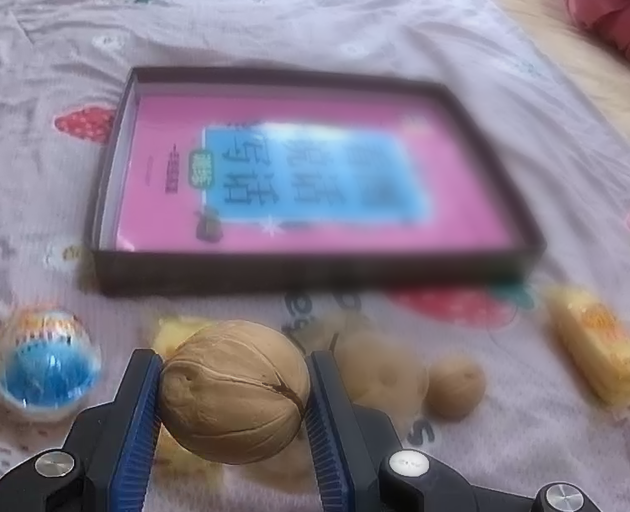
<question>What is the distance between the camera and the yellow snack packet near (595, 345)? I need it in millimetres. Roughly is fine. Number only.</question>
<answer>286</answer>
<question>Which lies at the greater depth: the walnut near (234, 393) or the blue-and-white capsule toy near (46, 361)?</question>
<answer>blue-and-white capsule toy</answer>
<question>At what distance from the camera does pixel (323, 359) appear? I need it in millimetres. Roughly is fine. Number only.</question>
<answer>116</answer>
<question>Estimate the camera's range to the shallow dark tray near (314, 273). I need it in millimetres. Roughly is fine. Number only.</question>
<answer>315</answer>
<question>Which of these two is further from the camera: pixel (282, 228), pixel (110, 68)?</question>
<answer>pixel (110, 68)</answer>
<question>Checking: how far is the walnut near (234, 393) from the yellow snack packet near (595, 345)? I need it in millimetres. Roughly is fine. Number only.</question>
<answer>268</answer>
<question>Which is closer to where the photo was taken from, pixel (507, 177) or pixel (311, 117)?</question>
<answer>pixel (507, 177)</answer>
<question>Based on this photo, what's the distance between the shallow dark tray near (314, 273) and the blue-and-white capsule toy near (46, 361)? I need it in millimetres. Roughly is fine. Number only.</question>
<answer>166</answer>
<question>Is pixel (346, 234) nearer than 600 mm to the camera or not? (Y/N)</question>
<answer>Y</answer>
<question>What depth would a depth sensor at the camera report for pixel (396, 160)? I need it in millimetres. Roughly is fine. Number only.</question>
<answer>433</answer>
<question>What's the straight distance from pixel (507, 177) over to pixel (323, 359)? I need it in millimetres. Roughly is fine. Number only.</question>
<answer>328</answer>
